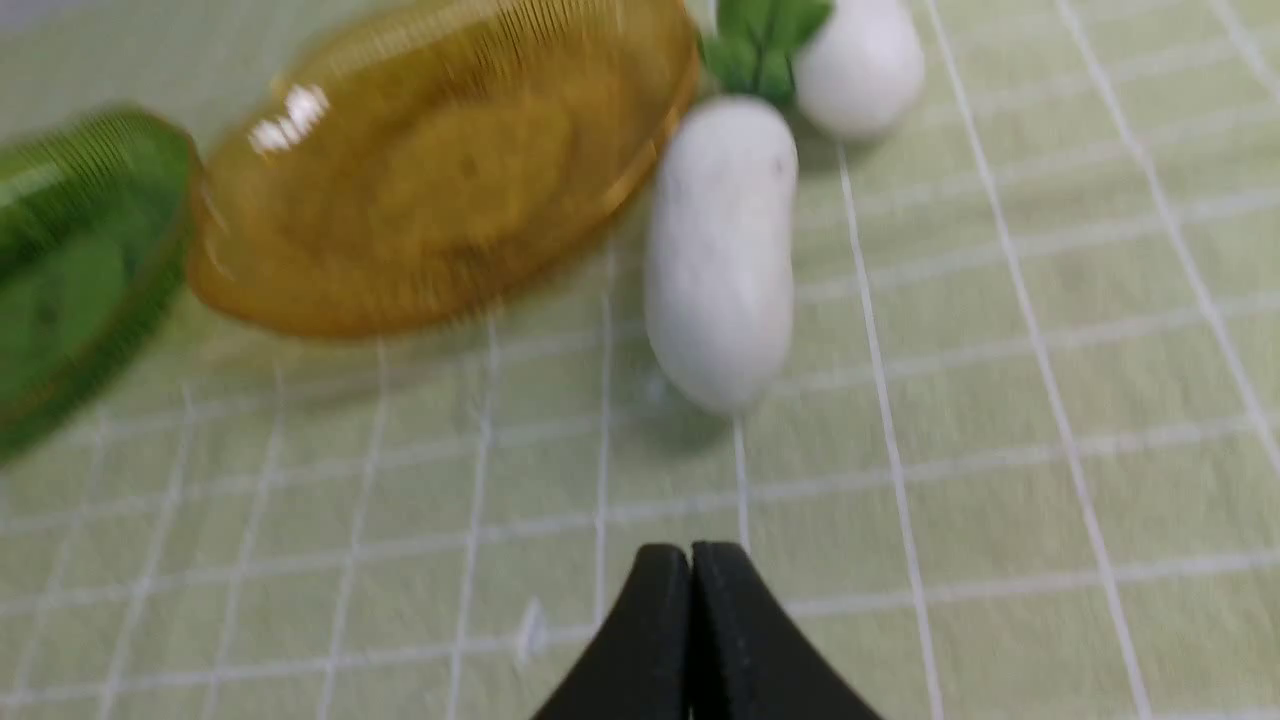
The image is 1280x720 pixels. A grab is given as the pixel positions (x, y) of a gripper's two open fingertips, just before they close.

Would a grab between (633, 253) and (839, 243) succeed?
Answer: Yes

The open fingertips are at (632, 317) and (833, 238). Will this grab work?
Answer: Yes

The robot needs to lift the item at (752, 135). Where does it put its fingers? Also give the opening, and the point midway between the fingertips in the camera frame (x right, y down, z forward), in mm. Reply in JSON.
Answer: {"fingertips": [[631, 280], [831, 260]], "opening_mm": 71, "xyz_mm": [23, -36, 312]}

